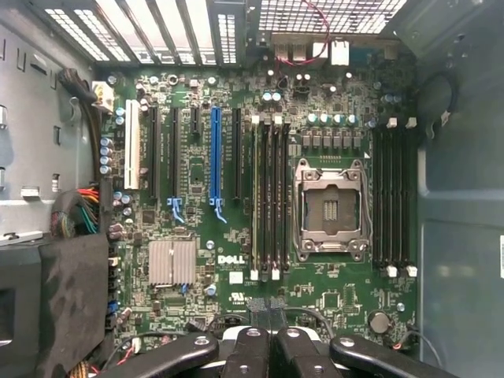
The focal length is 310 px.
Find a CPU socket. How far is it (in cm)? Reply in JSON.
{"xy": [327, 220], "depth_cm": 31.7}
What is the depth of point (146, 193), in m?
0.314
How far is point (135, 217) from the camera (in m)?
0.313
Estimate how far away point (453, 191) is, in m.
0.274
